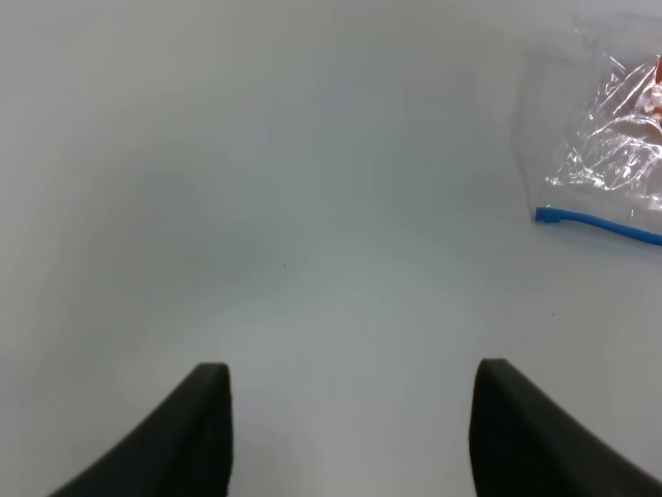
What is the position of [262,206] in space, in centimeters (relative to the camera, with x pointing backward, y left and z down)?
(-32.3, 3.5, -2.0)

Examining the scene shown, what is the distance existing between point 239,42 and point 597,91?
222 millimetres

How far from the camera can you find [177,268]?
29.9 centimetres

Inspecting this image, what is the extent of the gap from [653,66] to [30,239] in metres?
0.37

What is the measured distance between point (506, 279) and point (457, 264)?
2.4cm

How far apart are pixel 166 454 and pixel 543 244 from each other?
0.868 feet

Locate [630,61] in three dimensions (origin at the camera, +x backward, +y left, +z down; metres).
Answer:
(-0.398, -0.188, -0.115)

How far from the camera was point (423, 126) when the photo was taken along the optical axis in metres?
0.36

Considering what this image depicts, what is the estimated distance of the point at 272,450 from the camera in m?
0.25

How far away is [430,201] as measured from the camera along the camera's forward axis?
328mm

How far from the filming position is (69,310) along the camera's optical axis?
0.931ft

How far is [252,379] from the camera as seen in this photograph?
0.875 feet

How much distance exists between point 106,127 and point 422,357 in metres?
0.21

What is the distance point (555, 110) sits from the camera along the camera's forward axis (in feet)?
1.22

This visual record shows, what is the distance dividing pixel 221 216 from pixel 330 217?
5.5 cm

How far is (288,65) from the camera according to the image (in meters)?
0.39

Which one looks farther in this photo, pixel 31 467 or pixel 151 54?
pixel 151 54

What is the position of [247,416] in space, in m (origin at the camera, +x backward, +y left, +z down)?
(-0.257, 0.033, 0.070)

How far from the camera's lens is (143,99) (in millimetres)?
367

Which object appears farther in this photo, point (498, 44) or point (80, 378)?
point (498, 44)
